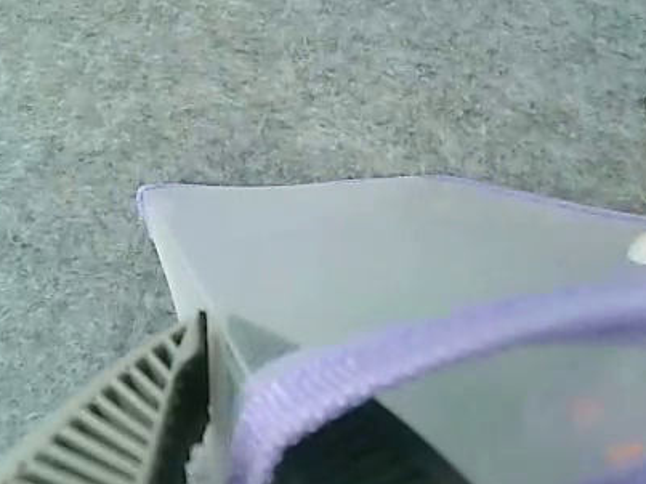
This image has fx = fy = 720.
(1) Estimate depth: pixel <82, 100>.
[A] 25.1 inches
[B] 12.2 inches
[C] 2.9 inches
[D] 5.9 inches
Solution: B
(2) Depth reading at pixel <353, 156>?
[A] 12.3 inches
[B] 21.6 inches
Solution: A
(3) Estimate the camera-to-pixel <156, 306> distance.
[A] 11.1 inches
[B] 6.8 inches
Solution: A
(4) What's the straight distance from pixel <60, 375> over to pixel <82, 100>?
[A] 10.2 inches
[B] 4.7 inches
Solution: B
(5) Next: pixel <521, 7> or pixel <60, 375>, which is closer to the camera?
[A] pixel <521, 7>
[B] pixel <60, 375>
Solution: B
